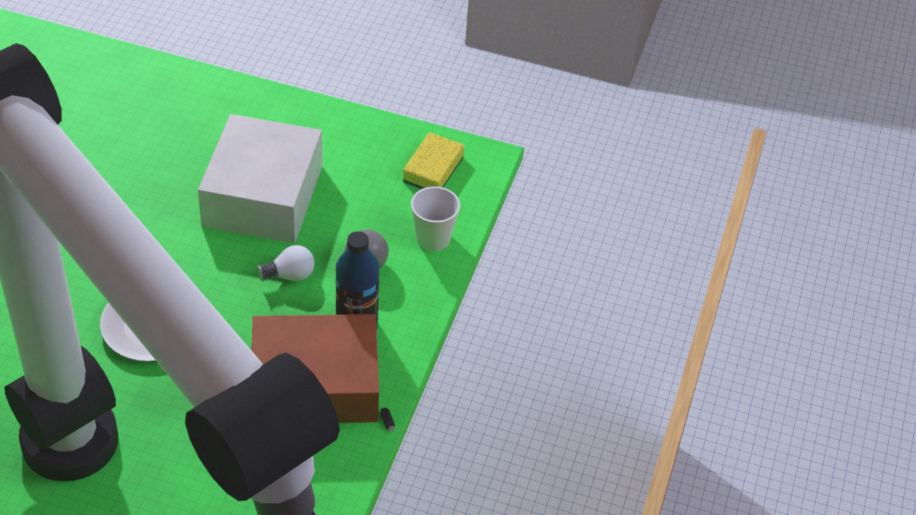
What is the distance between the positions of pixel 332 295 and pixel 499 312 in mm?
938

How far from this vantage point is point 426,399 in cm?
312.5

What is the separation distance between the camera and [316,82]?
3.72 metres

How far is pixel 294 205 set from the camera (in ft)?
7.86

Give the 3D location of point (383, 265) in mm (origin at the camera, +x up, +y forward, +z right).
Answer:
(-11, 2400, -113)

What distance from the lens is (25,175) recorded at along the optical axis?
5.372ft

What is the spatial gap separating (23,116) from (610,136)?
7.028 feet

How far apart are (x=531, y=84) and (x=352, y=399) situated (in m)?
1.70

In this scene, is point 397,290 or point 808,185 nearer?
point 397,290

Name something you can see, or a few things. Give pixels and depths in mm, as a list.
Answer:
- box (260, 178): 2428 mm
- bottle (357, 278): 2230 mm

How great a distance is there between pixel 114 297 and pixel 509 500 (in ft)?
5.04

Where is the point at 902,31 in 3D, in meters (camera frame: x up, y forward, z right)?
(0.564, 3.960, 1.105)

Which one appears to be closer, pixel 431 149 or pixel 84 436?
pixel 84 436

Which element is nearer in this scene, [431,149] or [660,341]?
[431,149]

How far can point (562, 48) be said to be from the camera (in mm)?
3742

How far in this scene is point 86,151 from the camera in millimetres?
2559

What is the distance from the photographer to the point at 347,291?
2251 millimetres

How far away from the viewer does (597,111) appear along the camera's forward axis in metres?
3.70
